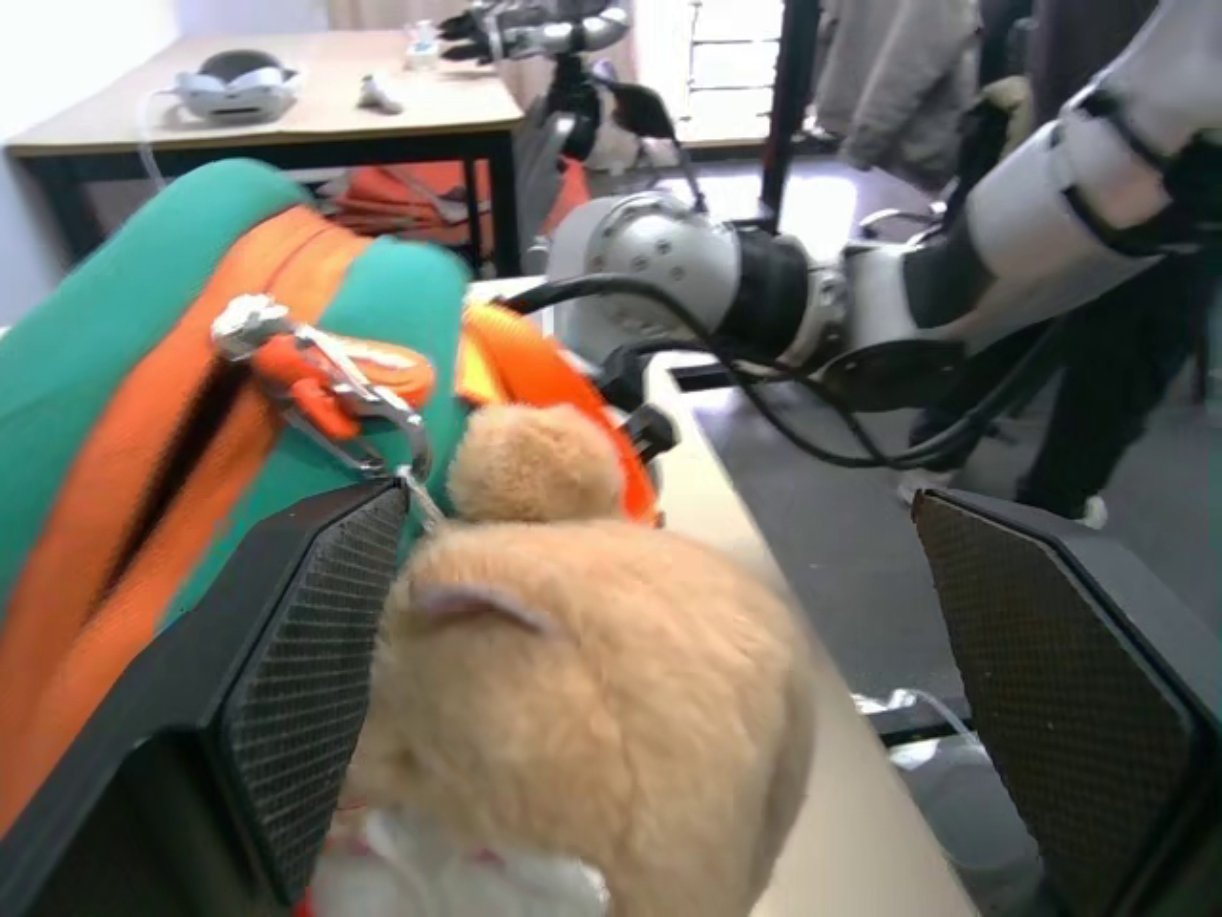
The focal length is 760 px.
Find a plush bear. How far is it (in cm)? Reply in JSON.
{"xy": [592, 698], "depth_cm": 9.8}
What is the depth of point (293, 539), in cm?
7.4
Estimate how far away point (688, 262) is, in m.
0.319
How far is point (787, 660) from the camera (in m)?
0.107
